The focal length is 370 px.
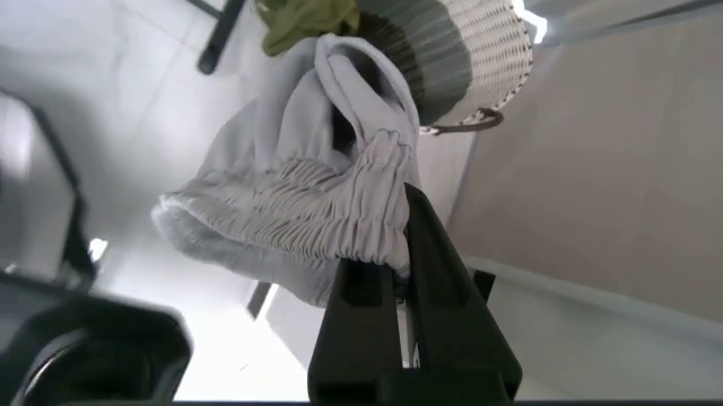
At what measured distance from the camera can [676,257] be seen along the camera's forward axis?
0.807 meters

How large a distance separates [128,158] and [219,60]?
0.315 metres

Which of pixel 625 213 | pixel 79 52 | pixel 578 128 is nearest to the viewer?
pixel 79 52

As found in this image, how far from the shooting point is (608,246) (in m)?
0.908

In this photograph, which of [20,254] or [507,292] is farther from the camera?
[507,292]

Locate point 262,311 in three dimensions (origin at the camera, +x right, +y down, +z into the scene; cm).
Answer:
(-23.5, 26.2, 89.8)

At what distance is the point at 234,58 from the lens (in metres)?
0.911

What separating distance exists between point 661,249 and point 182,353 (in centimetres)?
98.9

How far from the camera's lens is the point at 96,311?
1.135 feet

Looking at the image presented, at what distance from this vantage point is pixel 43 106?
0.737 meters

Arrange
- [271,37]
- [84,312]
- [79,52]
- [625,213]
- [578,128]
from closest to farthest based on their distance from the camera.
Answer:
[84,312] → [271,37] → [79,52] → [625,213] → [578,128]

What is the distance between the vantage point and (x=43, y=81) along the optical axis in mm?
735

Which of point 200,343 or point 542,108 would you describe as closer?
point 200,343

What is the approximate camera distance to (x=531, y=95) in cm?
121.8

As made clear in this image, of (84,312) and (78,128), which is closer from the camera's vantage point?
(84,312)

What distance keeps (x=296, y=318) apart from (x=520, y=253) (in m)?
0.681

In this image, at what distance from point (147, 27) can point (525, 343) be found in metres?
1.277

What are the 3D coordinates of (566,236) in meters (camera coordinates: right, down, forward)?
(0.565, 0.085, 0.987)

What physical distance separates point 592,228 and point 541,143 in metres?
0.316

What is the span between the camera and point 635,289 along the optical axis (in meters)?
0.840

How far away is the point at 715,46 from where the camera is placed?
888 millimetres

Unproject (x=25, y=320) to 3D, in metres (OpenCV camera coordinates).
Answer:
(-0.290, 0.101, 0.316)

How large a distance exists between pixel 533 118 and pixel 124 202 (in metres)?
1.189
